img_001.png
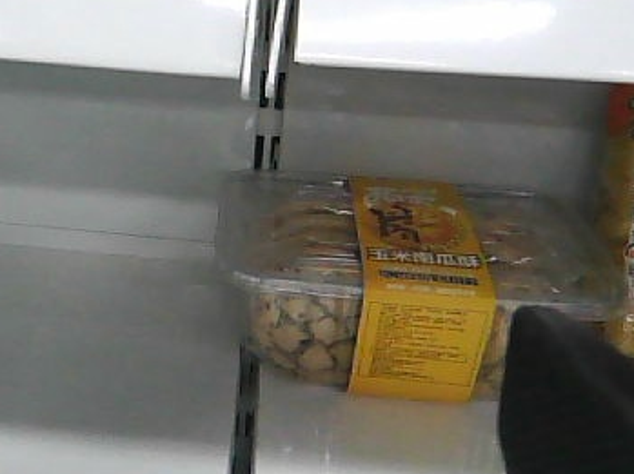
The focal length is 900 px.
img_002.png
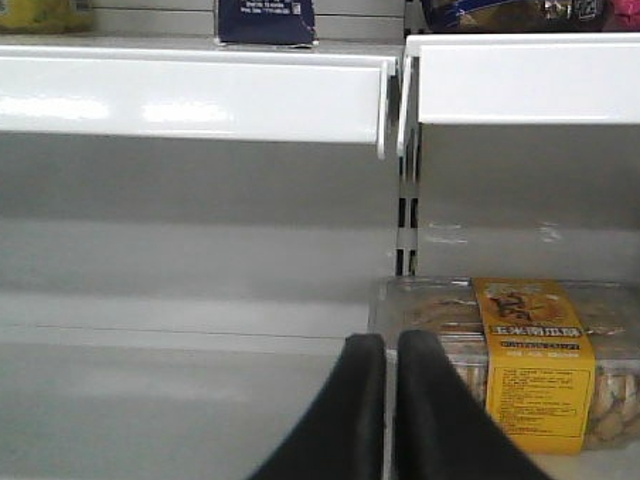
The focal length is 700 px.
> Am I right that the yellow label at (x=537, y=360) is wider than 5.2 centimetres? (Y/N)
Y
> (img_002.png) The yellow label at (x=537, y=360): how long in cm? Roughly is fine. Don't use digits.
fourteen centimetres
